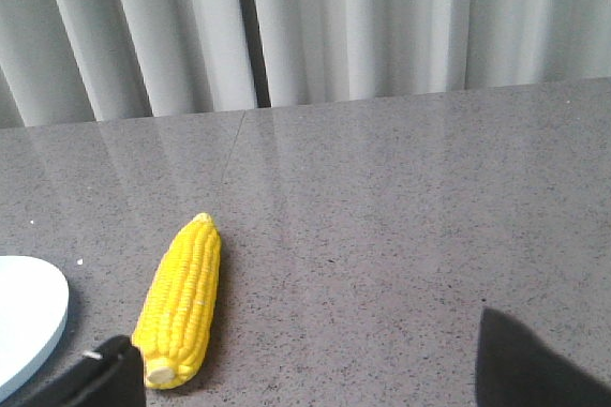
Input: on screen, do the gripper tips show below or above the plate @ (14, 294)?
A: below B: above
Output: A: below
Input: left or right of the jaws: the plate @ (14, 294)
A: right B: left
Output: B: left
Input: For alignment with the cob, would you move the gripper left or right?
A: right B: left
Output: B: left
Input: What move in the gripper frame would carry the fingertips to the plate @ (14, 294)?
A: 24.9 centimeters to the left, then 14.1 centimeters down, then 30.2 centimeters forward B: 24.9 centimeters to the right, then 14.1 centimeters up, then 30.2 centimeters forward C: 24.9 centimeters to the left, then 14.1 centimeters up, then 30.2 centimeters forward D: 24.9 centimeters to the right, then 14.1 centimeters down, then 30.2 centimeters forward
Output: A: 24.9 centimeters to the left, then 14.1 centimeters down, then 30.2 centimeters forward
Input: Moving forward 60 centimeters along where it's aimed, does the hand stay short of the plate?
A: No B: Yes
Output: A: No
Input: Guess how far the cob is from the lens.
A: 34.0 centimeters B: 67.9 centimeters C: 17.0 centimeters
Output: A: 34.0 centimeters
